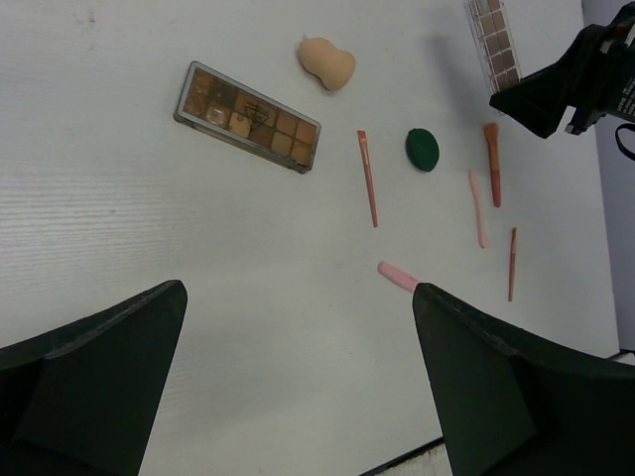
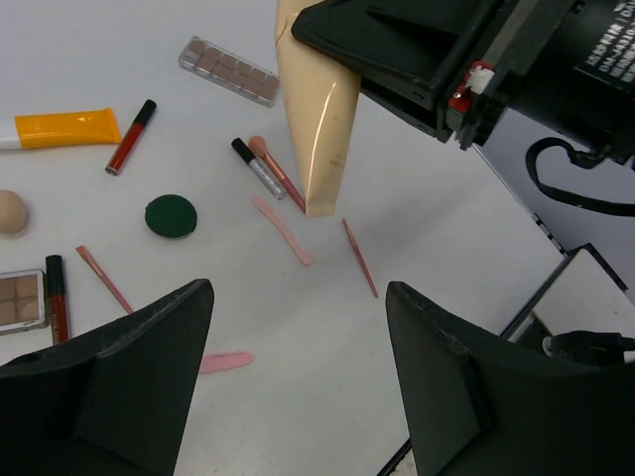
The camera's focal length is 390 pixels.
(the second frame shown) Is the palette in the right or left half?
Left
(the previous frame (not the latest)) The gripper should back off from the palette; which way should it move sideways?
Right
